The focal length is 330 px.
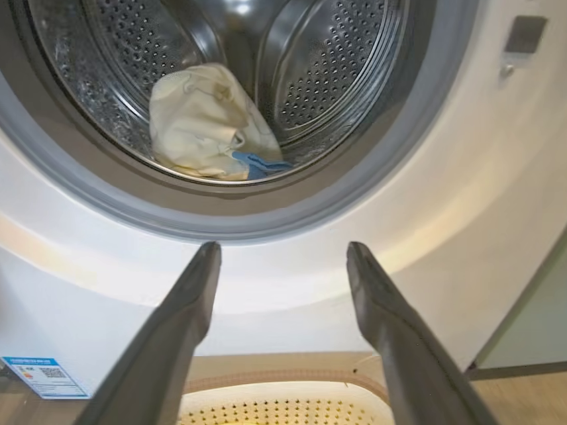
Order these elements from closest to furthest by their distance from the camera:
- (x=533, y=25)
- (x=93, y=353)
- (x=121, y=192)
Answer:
(x=533, y=25), (x=121, y=192), (x=93, y=353)

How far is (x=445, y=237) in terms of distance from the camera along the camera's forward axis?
280 millimetres

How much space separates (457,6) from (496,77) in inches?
2.32

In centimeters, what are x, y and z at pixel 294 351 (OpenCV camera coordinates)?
(1.3, 16.5, 38.3)

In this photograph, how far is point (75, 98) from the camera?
0.30 meters

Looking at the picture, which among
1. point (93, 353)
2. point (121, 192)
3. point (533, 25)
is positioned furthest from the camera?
point (93, 353)

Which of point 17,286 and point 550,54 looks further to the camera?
point 17,286

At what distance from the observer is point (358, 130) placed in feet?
0.92

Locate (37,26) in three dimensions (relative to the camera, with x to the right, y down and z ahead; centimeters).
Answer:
(-20.4, -15.4, 25.5)

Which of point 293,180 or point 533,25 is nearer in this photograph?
point 533,25

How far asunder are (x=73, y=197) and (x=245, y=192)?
145 mm

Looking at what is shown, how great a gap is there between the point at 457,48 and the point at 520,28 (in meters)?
0.04

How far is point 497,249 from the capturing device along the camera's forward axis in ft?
0.96

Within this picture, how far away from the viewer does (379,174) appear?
0.26m

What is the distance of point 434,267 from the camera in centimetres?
30.1

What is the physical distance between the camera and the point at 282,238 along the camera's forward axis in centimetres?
30.3

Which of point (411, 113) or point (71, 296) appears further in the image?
point (71, 296)

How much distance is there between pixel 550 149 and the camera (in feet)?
0.75

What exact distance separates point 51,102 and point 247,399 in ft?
1.19

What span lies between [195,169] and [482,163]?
27.2 cm

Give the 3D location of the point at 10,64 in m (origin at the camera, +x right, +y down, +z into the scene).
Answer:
(-0.188, -0.102, 0.213)

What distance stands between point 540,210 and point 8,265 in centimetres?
47.0

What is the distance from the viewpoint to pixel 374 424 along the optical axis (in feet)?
1.18
